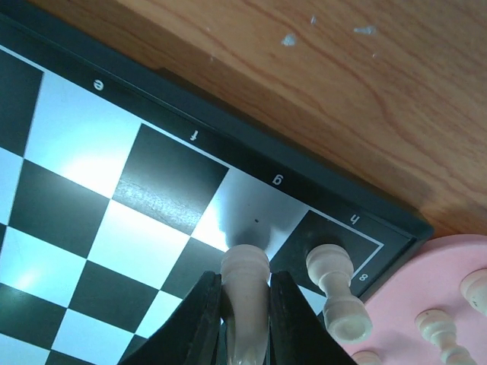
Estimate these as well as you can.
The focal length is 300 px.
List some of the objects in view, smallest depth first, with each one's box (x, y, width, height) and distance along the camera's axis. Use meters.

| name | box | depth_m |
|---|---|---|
| black and white chessboard | [0, 17, 430, 348] | 0.106 |
| pink plate | [343, 235, 144, 130] | 0.132 |

